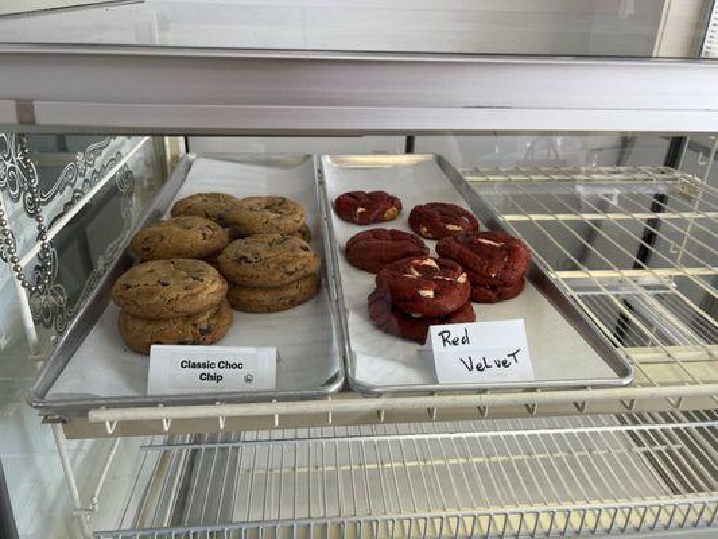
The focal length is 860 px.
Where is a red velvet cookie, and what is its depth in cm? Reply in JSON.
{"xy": [410, 322], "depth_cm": 75.2}
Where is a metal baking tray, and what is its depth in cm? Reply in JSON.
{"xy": [402, 357], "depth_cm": 73.1}
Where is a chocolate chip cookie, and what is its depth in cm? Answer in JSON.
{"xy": [169, 289], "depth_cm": 71.5}
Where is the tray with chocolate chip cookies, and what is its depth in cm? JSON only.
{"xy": [209, 290], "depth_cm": 72.8}
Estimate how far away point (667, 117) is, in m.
0.581
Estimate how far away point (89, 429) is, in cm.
66.8
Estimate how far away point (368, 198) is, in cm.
95.2
